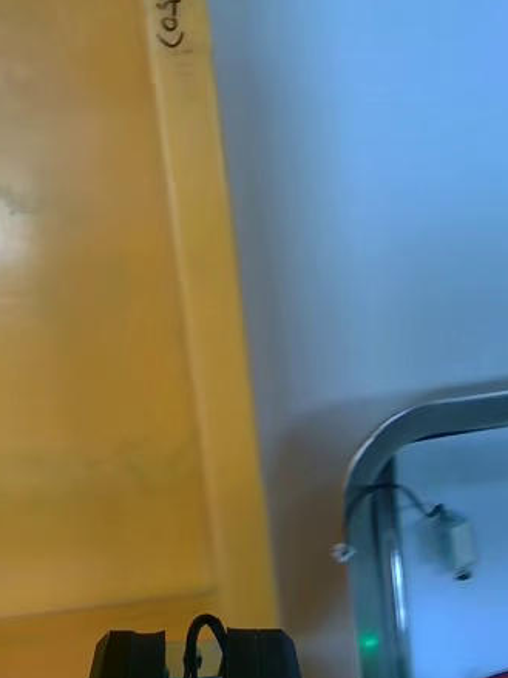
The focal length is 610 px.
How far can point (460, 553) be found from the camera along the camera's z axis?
0.249 metres

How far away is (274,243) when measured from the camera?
0.235 m

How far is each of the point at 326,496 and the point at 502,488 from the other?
0.073 m

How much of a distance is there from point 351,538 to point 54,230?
15.8 centimetres

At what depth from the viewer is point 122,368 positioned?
23.5 centimetres

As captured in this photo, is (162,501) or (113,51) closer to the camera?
(113,51)

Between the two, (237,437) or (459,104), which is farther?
(459,104)

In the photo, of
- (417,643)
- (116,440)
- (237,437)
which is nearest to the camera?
(237,437)

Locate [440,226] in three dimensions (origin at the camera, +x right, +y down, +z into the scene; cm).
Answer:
(7.1, -4.3, 23.9)

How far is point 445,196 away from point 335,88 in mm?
58

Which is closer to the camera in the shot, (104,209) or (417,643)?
(104,209)

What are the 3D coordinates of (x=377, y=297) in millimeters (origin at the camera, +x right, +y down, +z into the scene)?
(48, -16, 242)

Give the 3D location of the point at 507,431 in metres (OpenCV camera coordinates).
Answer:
(0.102, 0.038, 0.253)

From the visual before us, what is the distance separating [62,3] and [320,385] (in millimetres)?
169

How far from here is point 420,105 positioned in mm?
232

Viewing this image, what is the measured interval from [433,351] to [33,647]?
19.9 cm

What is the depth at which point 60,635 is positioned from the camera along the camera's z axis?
236mm

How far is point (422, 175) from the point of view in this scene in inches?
9.28

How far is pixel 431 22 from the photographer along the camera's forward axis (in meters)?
0.227

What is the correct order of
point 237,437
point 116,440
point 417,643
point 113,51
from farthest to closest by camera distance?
point 417,643 → point 116,440 → point 113,51 → point 237,437

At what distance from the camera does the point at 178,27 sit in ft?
0.521

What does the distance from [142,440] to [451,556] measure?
13.4cm

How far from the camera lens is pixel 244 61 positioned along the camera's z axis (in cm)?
22.4
